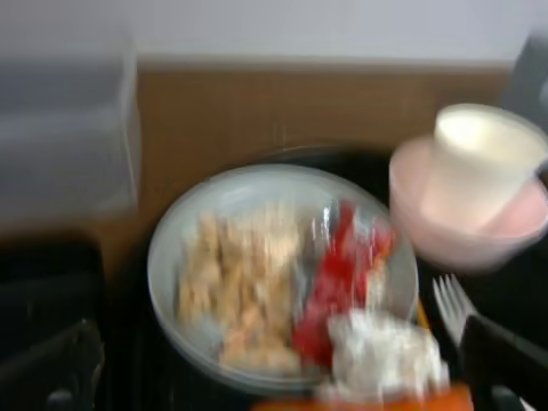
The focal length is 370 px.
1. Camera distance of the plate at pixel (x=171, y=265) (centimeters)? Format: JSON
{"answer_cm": 26.1}
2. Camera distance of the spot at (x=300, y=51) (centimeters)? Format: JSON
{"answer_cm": 57.0}
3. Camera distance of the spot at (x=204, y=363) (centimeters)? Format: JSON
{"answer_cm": 20.5}
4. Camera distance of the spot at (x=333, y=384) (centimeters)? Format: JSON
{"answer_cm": 19.7}
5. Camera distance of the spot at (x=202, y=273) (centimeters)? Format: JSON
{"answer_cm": 25.2}
